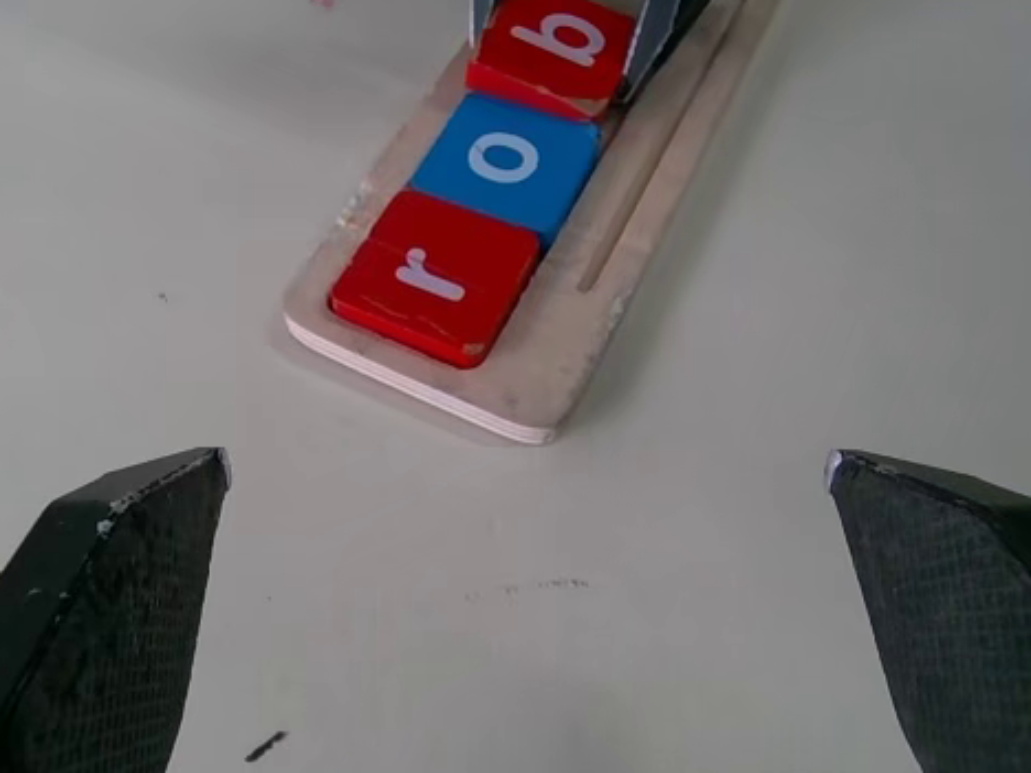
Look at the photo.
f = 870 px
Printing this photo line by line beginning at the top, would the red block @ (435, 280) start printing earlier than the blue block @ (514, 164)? No.
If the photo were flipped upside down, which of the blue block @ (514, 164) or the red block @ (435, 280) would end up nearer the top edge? The red block.
